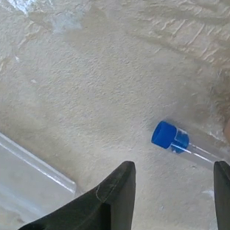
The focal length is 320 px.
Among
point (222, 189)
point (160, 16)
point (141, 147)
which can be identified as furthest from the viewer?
point (141, 147)

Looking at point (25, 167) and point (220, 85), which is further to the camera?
point (25, 167)

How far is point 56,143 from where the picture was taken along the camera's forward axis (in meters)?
0.176

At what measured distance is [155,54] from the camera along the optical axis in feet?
0.511

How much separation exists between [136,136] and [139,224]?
0.060 meters

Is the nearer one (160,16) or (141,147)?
(160,16)

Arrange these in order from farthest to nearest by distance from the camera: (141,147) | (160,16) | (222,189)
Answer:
1. (141,147)
2. (160,16)
3. (222,189)

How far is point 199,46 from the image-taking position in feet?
0.502

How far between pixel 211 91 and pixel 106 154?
6.6 cm

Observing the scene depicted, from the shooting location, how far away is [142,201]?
187mm

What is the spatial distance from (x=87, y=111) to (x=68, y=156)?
2.8cm

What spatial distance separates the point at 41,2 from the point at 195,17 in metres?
0.069

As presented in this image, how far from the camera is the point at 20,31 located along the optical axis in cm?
15.6

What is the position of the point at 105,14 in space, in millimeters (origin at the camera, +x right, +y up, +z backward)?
(-4, 45, -151)

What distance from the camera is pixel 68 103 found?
16.8 centimetres

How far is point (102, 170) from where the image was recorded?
0.592ft

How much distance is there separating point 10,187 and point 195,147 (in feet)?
0.340

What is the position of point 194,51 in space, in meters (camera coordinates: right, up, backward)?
(0.039, 0.031, -0.154)

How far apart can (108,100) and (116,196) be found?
0.240ft

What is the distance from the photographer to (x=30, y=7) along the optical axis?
15.3 centimetres

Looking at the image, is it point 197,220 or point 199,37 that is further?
point 197,220

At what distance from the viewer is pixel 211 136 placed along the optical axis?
170 millimetres

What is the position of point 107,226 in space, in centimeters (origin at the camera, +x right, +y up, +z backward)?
(-0.2, -3.0, -8.7)
